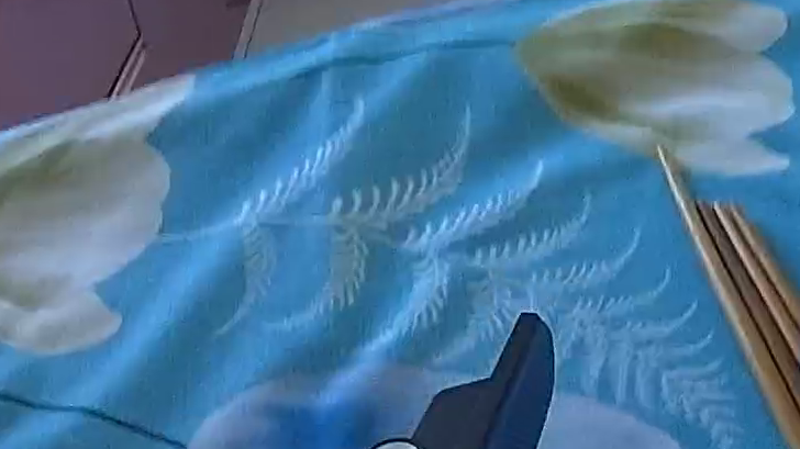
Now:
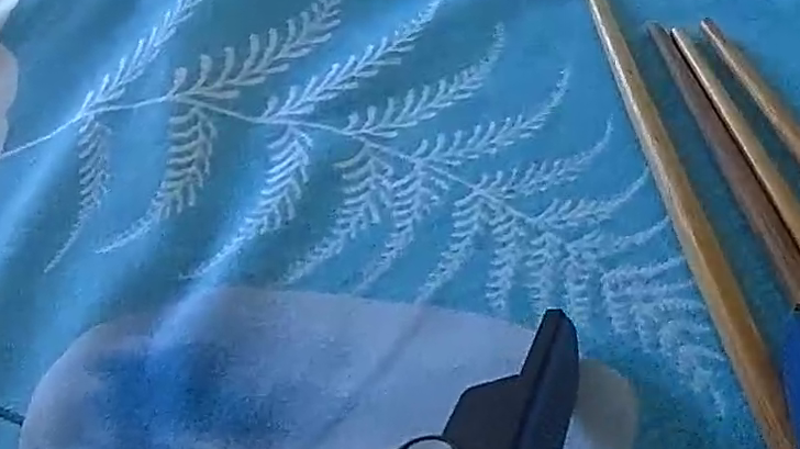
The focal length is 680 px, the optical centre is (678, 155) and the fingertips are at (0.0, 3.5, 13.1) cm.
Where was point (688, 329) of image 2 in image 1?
[720, 412]
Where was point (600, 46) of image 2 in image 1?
[671, 209]
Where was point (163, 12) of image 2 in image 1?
[314, 149]
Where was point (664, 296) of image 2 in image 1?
[705, 389]
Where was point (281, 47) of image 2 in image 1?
[417, 192]
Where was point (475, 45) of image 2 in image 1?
[570, 207]
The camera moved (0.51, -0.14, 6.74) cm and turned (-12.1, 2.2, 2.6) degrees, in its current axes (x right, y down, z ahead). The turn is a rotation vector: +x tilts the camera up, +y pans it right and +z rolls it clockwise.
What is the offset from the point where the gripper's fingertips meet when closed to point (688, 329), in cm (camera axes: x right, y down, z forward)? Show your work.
Match in image 1: (720, 412)
Lens distortion: too large to triangulate
Estimated depth ≈ 13.1 cm
Right of the camera = (x - centre x) * depth / focal length = (688 - 678) * 13.1 / 680 = 0.2 cm
Down from the camera = (y - centre y) * depth / focal length = (329 - 155) * 13.1 / 680 = 3.4 cm
Offset = (right, down, depth) - fingertips = (0.2, 3.4, 13.1) - (0.0, 3.5, 13.1) = (0.2, -0.1, 0.0) cm
Between the fingers? yes
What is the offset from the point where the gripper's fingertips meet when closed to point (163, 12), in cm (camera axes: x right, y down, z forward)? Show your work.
Match in image 1: (314, 149)
Lens distortion: too large to triangulate
Estimated depth ≈ 15.9 cm
Right of the camera ≈ -15.7 cm
Down from the camera ≈ -4.3 cm
Offset = (right, down, depth) - fingertips = (-15.7, -4.3, 15.9) - (0.0, 3.5, 13.1) = (-15.7, -7.8, 2.8) cm
Between the fingers? no
